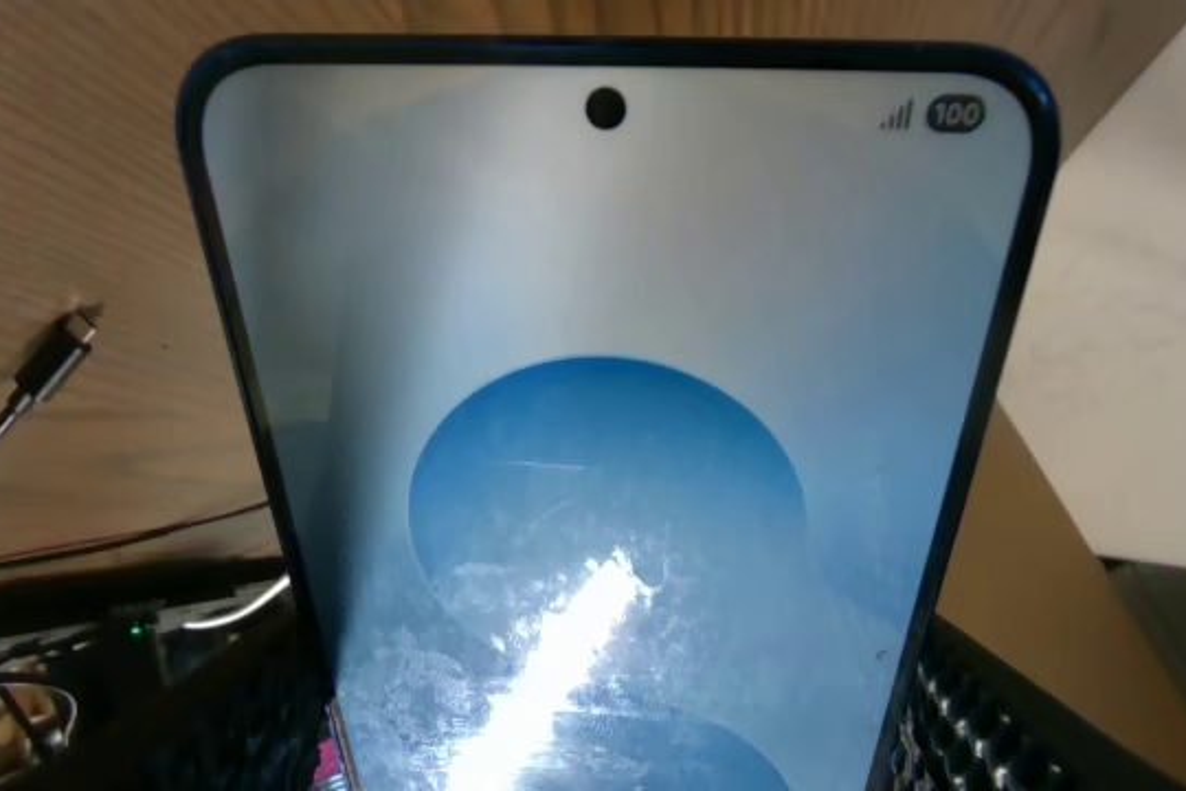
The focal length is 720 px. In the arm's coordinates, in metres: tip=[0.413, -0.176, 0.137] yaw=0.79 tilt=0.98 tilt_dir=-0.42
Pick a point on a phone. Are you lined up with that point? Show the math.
Phone: at (620, 271)
Where the gripper would land if lowered straight down: (610, 649)
Gap right in the picture ≈ 0.018 m
Gap up in the picture ≈ 0.037 m
Picture right, in the arm's axes = (cos(yaw), sin(yaw)) = (cos(0.79), sin(0.79)) = (0.704, 0.710)
Picture up, in the arm's axes = (-sin(yaw), cos(yaw)) = (-0.710, 0.704)
Move = gap right × picture right + gap up × picture up = 0.018 × (0.704, 0.710) + 0.037 × (-0.710, 0.704) = (-0.014, 0.039) m
Target = tip + move = (0.413, -0.176) + (-0.014, 0.039) = (0.399, -0.137) m
Distance to move = √((-0.014)² + 0.039²) = 0.041 m
Lined up (within 0.02 m)? 0.041 ≥ 0.02, so no
